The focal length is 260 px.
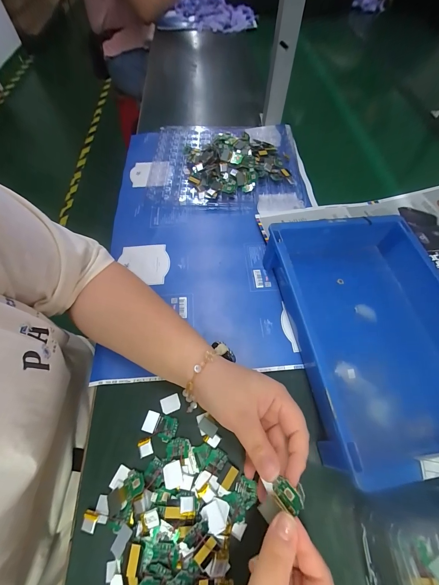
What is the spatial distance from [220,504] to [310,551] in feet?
0.322

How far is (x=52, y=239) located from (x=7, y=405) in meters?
0.156

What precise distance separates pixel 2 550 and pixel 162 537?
12.4 cm

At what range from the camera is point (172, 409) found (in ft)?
0.998

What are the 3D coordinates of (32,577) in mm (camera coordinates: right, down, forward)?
(-182, 277, 250)

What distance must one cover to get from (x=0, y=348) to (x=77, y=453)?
7.73 inches

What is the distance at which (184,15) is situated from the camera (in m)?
1.088

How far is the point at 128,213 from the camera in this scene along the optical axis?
0.462m

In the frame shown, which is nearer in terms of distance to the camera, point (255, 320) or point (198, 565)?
point (198, 565)

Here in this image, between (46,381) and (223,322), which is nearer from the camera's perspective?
(46,381)

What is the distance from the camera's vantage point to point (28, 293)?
0.259m

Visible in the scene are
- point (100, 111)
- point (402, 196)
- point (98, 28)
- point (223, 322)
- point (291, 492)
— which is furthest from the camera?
point (100, 111)

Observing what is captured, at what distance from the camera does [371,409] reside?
28.8cm

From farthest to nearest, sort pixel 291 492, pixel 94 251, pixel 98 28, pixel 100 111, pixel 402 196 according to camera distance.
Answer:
pixel 100 111 > pixel 98 28 > pixel 402 196 > pixel 94 251 > pixel 291 492

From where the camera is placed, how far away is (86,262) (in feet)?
0.982

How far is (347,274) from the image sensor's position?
38.8 centimetres

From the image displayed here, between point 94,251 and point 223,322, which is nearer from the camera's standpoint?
point 94,251

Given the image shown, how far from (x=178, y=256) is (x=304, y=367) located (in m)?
0.248

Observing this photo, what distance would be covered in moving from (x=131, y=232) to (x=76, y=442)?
0.316m

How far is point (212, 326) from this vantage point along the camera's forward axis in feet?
1.161

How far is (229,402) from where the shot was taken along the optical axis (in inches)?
8.96

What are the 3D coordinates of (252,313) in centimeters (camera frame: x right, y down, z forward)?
(4.7, 2.9, 36.6)

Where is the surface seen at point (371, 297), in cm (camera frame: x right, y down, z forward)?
(21.7, 0.7, 36.9)
